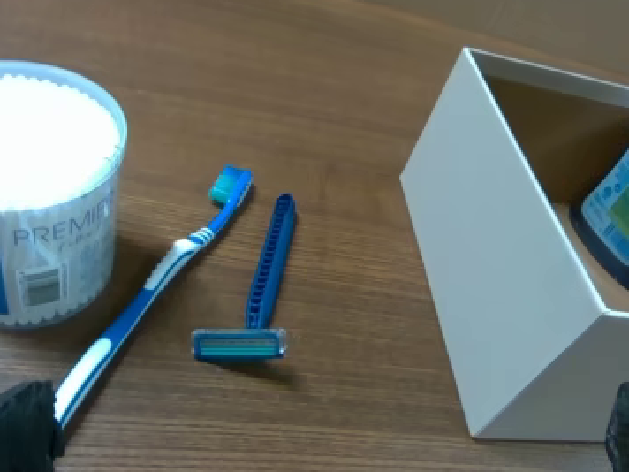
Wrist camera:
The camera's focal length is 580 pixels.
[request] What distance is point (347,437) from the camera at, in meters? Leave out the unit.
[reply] 0.254
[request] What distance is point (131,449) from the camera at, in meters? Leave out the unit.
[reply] 0.228
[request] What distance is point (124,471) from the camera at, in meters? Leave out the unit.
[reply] 0.222
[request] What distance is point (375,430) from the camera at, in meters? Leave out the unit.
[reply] 0.260
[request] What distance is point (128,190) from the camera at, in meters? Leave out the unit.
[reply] 0.318
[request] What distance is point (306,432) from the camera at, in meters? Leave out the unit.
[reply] 0.251
